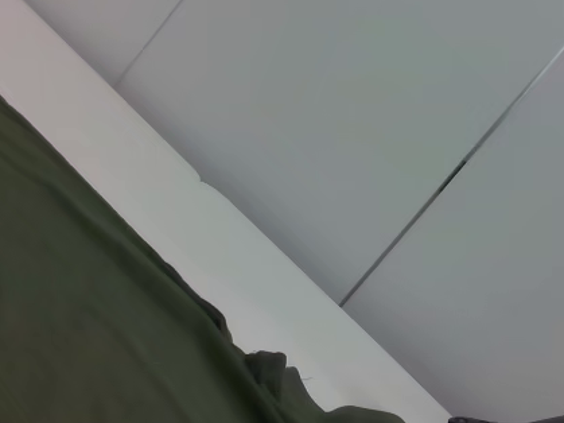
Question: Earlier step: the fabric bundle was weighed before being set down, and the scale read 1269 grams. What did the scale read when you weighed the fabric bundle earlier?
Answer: The scale read 1269 grams.

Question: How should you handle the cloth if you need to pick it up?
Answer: Pinch a raised fold and lift gently

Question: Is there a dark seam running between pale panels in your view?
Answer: Yes, there is

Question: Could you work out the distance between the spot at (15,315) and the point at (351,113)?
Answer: 0.578m

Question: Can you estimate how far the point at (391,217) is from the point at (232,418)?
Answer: 0.470m

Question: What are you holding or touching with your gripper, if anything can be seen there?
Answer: Nothing visible in the gripper

